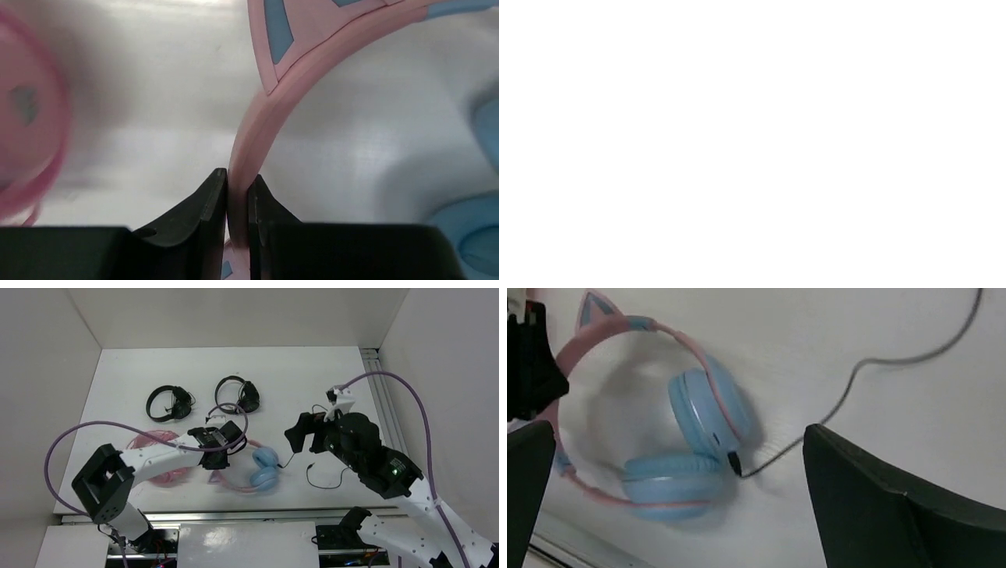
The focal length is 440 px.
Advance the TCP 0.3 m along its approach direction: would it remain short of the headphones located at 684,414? nope
